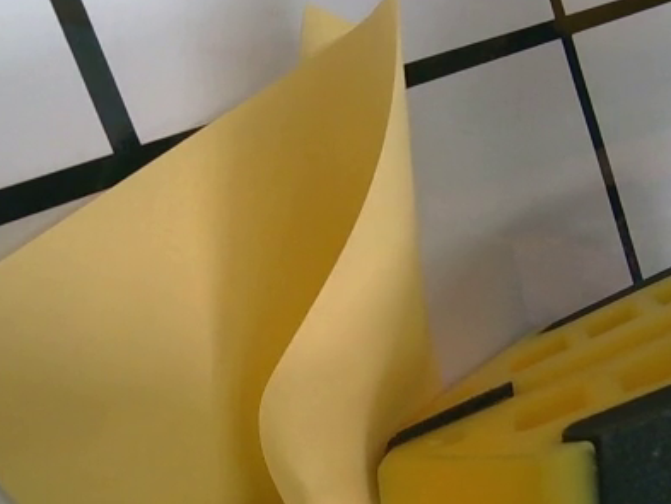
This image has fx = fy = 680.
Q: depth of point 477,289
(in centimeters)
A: About 12.3 cm from the camera.
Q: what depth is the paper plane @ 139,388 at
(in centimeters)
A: Depth: 8.3 cm.
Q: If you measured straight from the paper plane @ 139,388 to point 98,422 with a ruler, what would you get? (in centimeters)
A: Looks like 0.7 cm.
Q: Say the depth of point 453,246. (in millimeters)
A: About 120 mm.
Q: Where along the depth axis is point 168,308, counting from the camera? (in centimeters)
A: It's 8.6 cm away.
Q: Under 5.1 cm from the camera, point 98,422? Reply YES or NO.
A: NO
